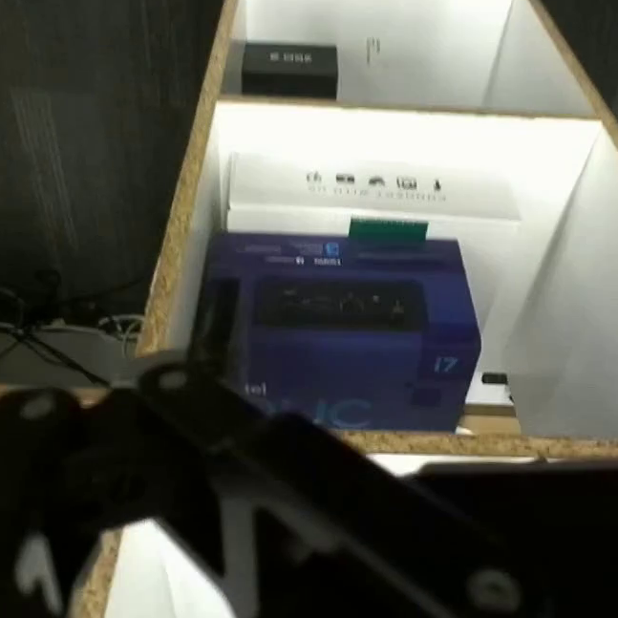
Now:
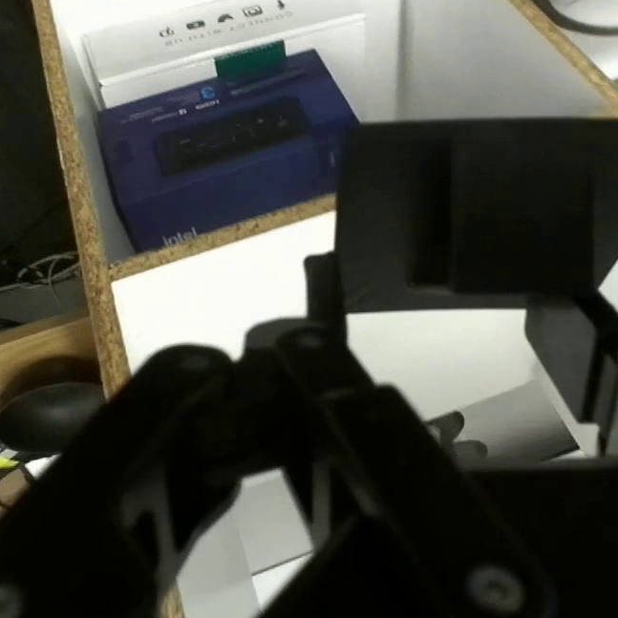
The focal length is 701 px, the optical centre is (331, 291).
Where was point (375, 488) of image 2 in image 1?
on the gripper
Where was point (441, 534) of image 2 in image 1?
on the gripper
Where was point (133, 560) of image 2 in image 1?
on the gripper
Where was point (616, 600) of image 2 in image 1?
on the gripper
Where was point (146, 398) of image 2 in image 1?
on the gripper
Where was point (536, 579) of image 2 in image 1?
on the gripper
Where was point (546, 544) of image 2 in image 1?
on the gripper
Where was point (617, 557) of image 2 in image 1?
on the gripper
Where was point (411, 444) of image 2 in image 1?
on the gripper
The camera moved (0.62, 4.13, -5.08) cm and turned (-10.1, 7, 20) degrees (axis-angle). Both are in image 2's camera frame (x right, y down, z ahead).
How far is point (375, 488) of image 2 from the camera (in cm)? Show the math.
In image 1: it moves with the camera, so can't triangulate
Depth by eye: about 8.2 cm
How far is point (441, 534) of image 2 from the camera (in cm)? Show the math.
In image 1: it moves with the camera, so can't triangulate
Depth by eye: about 7.5 cm
